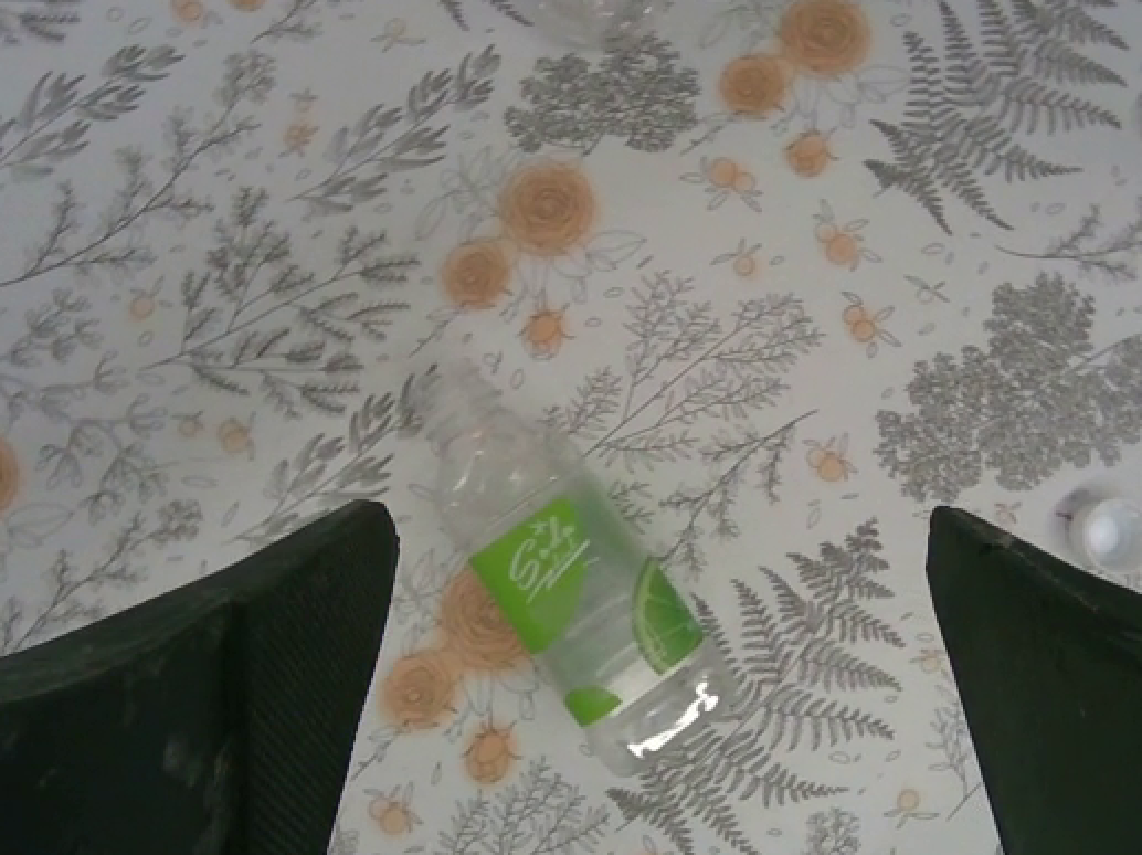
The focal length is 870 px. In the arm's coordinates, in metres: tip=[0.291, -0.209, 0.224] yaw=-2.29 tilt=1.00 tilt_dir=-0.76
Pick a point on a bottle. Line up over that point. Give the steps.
Bottle: pixel (606, 630)
Going straight down, the gripper lands at: (636, 526)
Error right in the image ≈ -0.011 m
Error up in the image ≈ -0.036 m
Image right, in the arm's axes = (cos(yaw), sin(yaw)) = (cos(-2.29), sin(-2.29)) = (-0.659, -0.752)
Image up, in the arm's axes = (-sin(yaw), cos(yaw)) = (0.752, -0.659)
Move = error right · image right + error up · image up = -0.011 · (-0.659, -0.752) + (-0.036) · (0.752, -0.659) = (-0.020, 0.032) m
Goal = tip + move = (0.291, -0.209) + (-0.020, 0.032) = (0.271, -0.177) m
Length of the move = √((-0.020)² + 0.032²) = 0.038 m
Lined up before moving (within 0.02 m)? 0.038 ≥ 0.02, so no
